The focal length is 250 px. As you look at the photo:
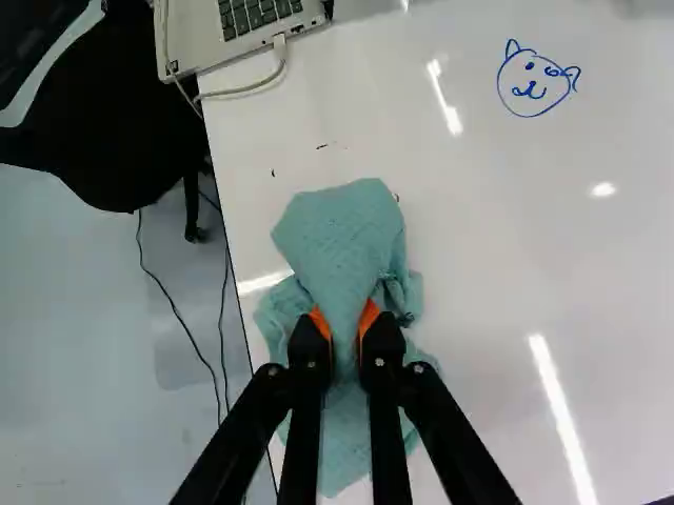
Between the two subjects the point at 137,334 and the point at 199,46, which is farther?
the point at 137,334

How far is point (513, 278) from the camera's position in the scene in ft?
0.76

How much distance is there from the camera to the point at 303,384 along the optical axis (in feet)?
0.38

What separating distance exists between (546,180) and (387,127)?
0.17m

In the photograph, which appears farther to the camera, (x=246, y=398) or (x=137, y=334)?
(x=137, y=334)

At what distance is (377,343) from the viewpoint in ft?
0.40

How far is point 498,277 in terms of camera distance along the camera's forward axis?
0.23 m

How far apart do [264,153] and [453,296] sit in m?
0.25

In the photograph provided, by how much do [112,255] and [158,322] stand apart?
43.3 centimetres

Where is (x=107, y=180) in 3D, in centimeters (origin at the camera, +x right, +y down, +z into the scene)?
(-56.3, -19.4, 58.1)

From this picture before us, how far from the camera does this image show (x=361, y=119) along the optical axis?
0.28 meters

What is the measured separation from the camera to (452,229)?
0.806ft

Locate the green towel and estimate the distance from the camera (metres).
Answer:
(340, 237), 0.150 metres

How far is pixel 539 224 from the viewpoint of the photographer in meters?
0.23

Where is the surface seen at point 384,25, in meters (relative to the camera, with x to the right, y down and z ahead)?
(0.045, -0.276, 0.288)

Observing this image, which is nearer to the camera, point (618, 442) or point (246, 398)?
point (246, 398)

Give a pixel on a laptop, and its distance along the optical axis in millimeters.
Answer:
(248, 22), 301 millimeters

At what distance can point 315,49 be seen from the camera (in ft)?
0.97

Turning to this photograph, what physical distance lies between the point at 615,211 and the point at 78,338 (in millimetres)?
1862
